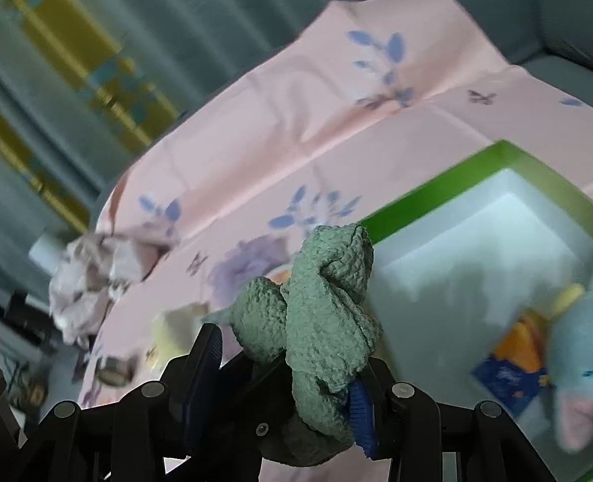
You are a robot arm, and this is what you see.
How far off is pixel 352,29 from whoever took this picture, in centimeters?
47.4 cm.

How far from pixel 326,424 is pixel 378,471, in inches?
6.4 in.

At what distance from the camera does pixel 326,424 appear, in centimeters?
8.5 cm.

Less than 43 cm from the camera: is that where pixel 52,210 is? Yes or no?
No.

